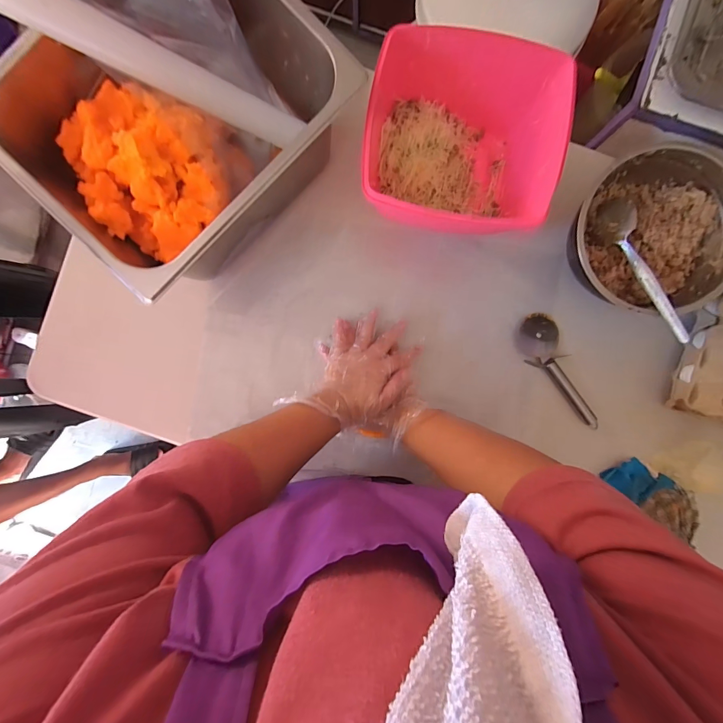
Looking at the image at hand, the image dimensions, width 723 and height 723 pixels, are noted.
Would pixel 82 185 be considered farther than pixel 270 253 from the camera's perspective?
No

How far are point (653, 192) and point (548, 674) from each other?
0.567 m

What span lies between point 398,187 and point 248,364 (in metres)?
0.320

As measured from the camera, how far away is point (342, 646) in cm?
12.6

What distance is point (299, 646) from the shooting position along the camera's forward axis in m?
0.129

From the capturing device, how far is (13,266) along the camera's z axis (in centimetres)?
98.4

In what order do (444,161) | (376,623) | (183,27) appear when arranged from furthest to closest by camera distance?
(444,161), (183,27), (376,623)

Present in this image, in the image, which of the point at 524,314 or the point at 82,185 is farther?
the point at 524,314

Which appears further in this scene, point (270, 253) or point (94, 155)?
point (270, 253)

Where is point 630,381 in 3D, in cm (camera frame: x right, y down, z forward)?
(39.0, 2.9, 49.5)

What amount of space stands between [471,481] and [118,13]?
22.14 inches

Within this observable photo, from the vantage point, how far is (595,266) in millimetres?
450

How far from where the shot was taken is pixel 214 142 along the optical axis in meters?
0.396

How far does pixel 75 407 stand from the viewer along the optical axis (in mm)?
489

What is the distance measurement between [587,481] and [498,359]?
0.237 metres

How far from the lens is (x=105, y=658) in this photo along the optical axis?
0.132m

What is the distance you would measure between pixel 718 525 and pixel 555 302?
1.237 ft

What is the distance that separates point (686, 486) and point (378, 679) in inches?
22.36

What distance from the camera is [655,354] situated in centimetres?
48.4

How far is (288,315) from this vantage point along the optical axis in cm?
49.9

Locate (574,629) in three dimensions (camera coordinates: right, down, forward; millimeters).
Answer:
(95, 120, 152)

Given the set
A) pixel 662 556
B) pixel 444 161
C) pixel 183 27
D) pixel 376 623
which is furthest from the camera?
pixel 444 161

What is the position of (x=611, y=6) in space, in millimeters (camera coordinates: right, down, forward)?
(474, -674, 648)
